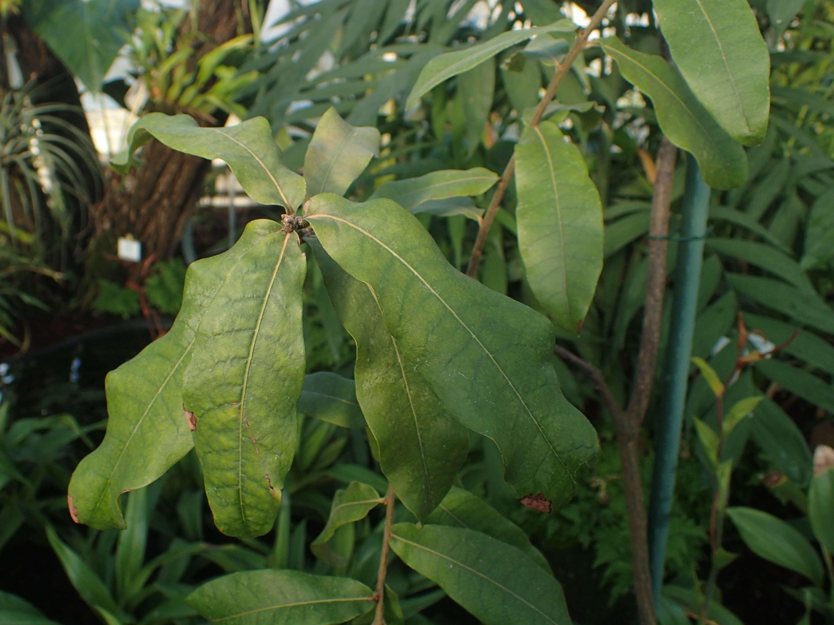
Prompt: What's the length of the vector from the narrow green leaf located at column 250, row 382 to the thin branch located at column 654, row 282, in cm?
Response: ~30.4 centimetres

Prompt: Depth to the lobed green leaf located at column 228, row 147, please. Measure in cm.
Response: ~32.1 centimetres

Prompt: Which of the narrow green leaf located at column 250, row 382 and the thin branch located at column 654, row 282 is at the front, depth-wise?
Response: The narrow green leaf

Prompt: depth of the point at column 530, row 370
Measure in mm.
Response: ~279 millimetres

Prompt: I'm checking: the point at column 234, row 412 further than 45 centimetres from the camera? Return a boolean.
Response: False

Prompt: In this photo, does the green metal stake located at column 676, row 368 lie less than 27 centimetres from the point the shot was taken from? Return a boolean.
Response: False

